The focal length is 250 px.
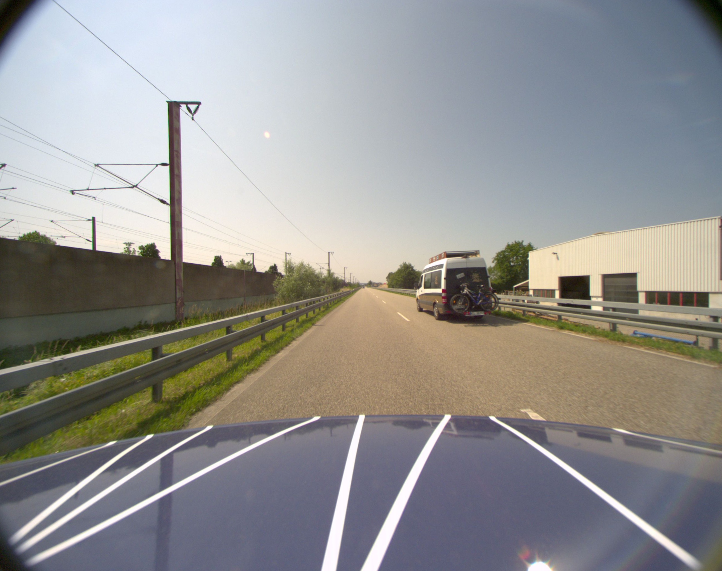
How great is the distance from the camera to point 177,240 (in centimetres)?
1334

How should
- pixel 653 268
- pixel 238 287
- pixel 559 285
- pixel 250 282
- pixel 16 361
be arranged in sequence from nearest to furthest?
pixel 16 361 < pixel 238 287 < pixel 250 282 < pixel 653 268 < pixel 559 285

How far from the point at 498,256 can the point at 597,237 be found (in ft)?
103

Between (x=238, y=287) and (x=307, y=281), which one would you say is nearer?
(x=238, y=287)

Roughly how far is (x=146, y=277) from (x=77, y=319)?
3.21 meters

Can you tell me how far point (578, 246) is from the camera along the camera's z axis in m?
31.6

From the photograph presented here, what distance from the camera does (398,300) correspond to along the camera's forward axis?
2482cm

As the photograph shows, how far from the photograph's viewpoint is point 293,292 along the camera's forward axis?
2221 centimetres

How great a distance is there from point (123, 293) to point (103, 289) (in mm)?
810

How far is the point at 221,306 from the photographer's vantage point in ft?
57.3

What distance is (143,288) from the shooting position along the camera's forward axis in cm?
1136

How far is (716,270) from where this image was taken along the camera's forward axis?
65.3ft

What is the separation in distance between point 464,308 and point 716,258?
27437 millimetres

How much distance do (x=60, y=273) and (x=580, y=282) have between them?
5510 centimetres

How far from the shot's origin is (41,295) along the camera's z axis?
7.77m

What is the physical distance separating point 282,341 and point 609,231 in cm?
3707

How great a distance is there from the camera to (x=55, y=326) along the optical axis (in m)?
8.08

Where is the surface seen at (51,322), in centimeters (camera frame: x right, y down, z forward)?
(-981, 109, 799)

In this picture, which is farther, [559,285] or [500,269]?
[559,285]

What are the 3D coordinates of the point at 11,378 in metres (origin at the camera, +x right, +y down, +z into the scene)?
(-7.59, 1.95, 5.49)

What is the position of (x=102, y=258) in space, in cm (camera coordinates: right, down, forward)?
(-983, -112, 959)

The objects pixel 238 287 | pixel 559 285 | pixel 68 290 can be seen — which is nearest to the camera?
pixel 68 290

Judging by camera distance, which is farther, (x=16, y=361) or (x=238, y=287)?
(x=238, y=287)
